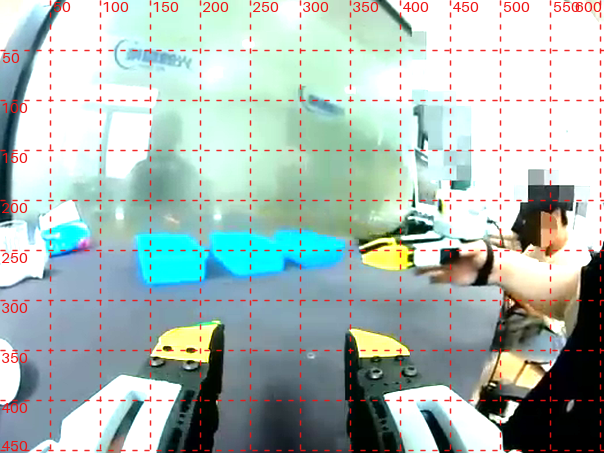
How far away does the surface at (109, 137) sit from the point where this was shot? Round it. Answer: 0.45 m.
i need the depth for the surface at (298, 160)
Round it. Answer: 0.83 m.
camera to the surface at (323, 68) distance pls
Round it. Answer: 0.82 m.
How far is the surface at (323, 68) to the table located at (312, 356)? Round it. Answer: 0.97 m.
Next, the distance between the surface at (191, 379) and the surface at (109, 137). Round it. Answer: 0.66 m.
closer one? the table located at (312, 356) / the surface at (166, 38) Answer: The table located at (312, 356).
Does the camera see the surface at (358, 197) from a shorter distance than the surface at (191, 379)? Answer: Nope.
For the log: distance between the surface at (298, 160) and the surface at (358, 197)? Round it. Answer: 0.37 m.
